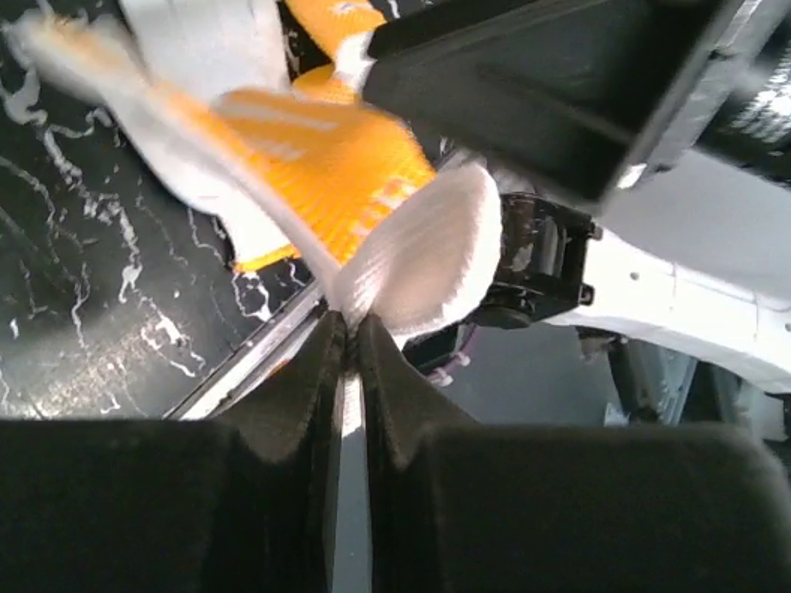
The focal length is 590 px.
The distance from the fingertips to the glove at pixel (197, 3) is 275 millimetres.
